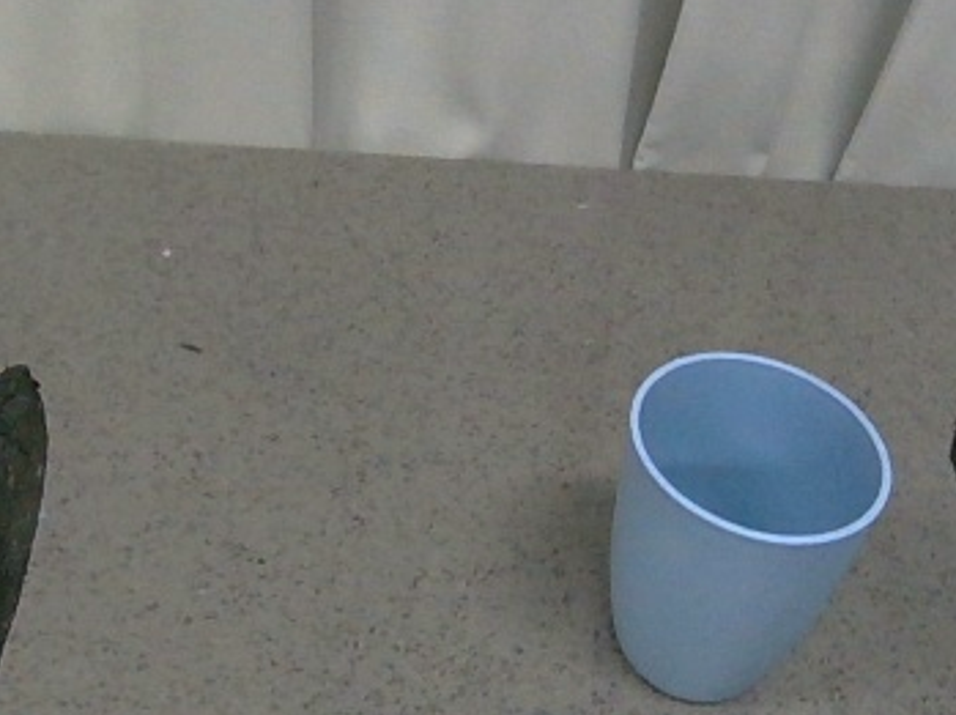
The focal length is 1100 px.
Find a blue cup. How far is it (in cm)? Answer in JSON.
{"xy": [754, 491], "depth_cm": 38.5}
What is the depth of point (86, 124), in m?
0.67
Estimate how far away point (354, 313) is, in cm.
54.0
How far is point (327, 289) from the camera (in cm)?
55.5
